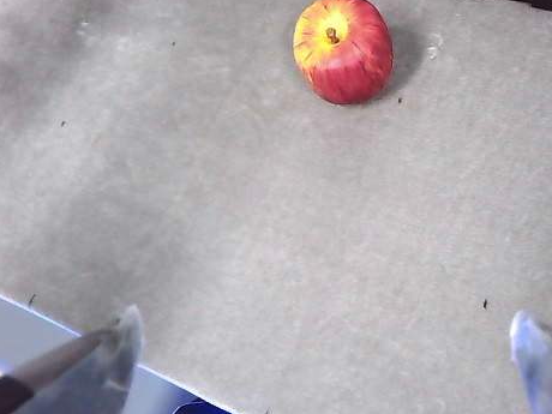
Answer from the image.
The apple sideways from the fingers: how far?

About 0.8 centimetres to the right, I think.

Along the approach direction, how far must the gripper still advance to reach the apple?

27.4 centimetres forward.

